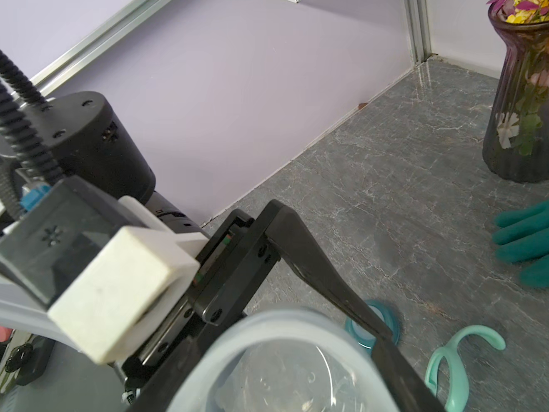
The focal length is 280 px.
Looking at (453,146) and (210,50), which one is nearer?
(453,146)

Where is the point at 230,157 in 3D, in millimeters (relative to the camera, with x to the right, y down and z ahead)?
(-102, -109, 659)

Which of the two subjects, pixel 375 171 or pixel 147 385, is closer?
pixel 147 385

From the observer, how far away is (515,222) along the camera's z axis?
0.346m

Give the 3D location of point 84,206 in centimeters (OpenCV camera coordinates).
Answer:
(-5.3, 0.0, 8.0)

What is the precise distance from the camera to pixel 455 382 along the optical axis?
9.98 inches

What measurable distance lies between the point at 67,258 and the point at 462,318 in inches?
15.41

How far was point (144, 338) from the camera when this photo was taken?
0.270ft

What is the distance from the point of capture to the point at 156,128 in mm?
582

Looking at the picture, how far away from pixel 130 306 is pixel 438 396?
1.163ft

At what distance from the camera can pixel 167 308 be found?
0.084 m

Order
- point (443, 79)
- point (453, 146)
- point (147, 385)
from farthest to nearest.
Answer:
point (443, 79), point (453, 146), point (147, 385)

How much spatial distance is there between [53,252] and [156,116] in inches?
21.85

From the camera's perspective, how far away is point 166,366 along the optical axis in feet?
0.262

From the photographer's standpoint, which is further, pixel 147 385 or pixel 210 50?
pixel 210 50

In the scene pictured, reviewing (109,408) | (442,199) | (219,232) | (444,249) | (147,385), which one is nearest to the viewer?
(147,385)

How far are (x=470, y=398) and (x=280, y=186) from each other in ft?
1.473

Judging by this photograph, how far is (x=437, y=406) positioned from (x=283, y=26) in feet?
2.040

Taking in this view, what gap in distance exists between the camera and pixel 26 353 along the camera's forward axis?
656mm

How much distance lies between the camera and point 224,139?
0.634 meters

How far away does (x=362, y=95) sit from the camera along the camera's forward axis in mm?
679

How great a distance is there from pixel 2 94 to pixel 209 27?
1.703 ft

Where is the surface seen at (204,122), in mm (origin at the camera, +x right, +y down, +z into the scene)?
(-148, -169, 604)
